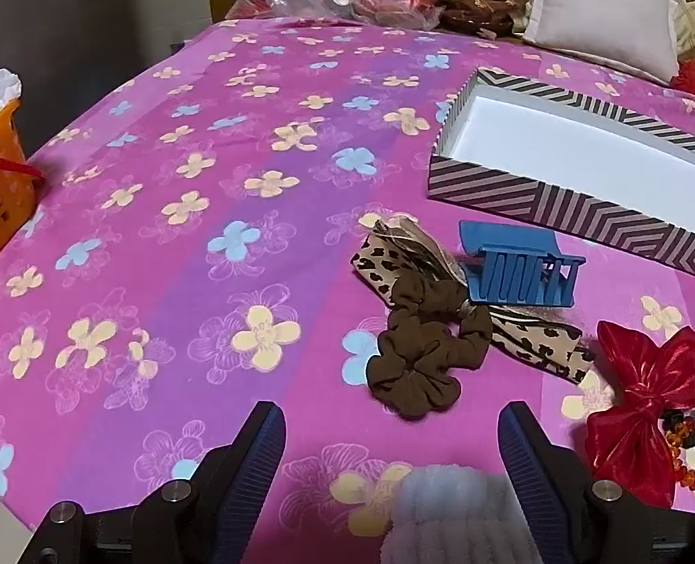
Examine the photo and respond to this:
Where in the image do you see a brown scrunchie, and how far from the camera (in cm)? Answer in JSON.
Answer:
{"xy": [425, 355], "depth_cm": 18.4}

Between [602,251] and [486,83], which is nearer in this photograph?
[602,251]

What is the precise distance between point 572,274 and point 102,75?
1.407 metres

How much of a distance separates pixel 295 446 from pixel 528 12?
1033 millimetres

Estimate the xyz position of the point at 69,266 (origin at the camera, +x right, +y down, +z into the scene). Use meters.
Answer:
(-0.226, -0.015, 0.280)

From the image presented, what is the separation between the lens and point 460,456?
0.571ft

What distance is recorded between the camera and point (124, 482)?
0.560 ft

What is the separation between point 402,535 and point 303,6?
90.4 centimetres

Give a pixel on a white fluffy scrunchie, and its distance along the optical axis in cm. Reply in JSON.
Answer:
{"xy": [451, 530], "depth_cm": 11.8}

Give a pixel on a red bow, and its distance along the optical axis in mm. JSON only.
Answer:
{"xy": [650, 388], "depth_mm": 165}

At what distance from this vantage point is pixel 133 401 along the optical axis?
202mm

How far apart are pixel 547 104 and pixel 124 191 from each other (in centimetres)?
45.3

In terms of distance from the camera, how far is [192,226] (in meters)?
0.299

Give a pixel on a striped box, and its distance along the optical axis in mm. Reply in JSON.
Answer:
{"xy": [613, 205], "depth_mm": 236}

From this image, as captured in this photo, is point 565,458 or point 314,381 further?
point 314,381

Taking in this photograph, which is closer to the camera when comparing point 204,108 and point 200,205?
point 200,205

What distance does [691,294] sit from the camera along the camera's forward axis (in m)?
0.227

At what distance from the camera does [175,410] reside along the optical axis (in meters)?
0.198

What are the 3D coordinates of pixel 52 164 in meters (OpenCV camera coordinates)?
(-0.379, -0.151, 0.415)

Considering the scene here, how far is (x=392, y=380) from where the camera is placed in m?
0.180

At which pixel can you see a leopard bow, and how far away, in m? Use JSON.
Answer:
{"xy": [533, 340], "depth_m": 0.195}

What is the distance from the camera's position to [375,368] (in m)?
0.181
